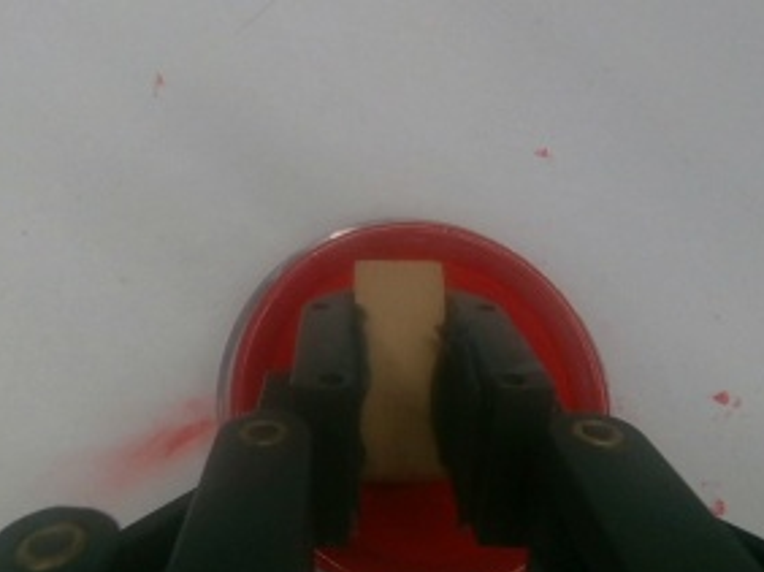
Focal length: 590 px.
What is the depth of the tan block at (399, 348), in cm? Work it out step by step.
Real size ≈ 3.7 cm
Edge pixels: (399, 261), (399, 481)
Size in pixels = 481 - 261 = 220 px
Depth = focal length · real size / size in pixels = 590 · 3.7 / 220 = 9.9 cm
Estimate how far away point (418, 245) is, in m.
0.127
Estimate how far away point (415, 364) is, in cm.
9.8
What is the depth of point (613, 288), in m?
0.146
